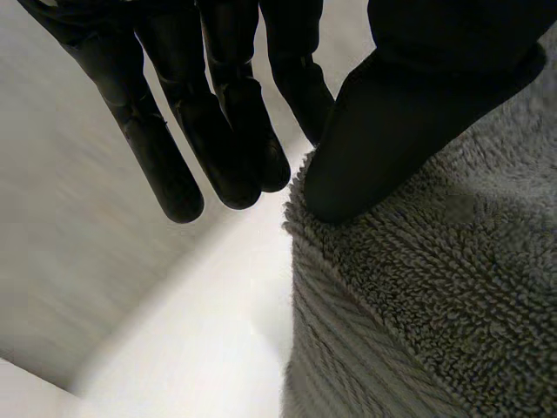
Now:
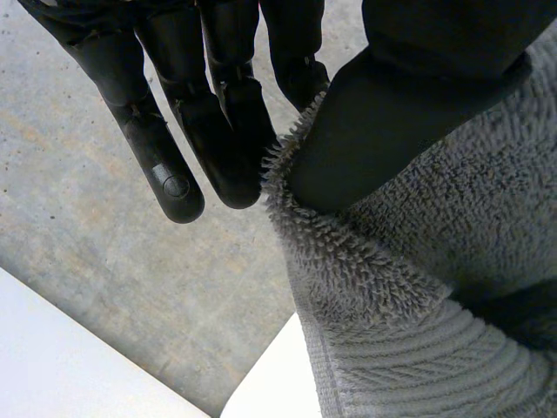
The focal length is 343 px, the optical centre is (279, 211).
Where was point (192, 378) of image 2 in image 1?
[47, 348]
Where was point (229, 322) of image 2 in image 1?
[100, 285]
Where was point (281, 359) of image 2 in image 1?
[161, 328]
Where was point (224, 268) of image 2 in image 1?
[98, 222]
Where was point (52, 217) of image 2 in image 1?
out of view
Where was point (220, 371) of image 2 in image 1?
[85, 339]
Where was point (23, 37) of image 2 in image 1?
out of view
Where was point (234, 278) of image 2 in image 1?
[111, 234]
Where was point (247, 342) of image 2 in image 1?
[122, 307]
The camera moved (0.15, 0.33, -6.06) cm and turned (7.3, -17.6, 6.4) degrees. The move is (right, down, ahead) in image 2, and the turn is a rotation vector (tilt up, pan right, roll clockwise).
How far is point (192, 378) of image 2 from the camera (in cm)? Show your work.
Match in image 1: (47, 348)
Lens distortion: small
Corrected for the turn = (47, 348) rotated by (-7.3, 17.6, -6.4) degrees = (185, 397)
Disparity in y = 397 - 378 = 19 px
Pixels from centre = 397 - 211 = 186 px
Depth = (focal length · move down - pixels from centre · move ahead) / disparity = (343 · 0.33 - 186 · (-6.06)) / 19 = (113.19 - (-1127.16)) / 19 = 1240.35 / 19 = 65.3 cm
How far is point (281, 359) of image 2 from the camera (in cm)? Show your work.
Match in image 1: (161, 328)
Lens distortion: small
Corrected for the turn = (161, 328) rotated by (-7.3, 17.6, -6.4) degrees = (283, 379)
Disparity in y = 379 - 359 = 20 px
Pixels from centre = 379 - 211 = 168 px
Depth = (focal length · move down - pixels from centre · move ahead) / disparity = (343 · 0.33 - 168 · (-6.06)) / 20 = (113.19 - (-1018.08)) / 20 = 1131.27 / 20 = 56.6 cm
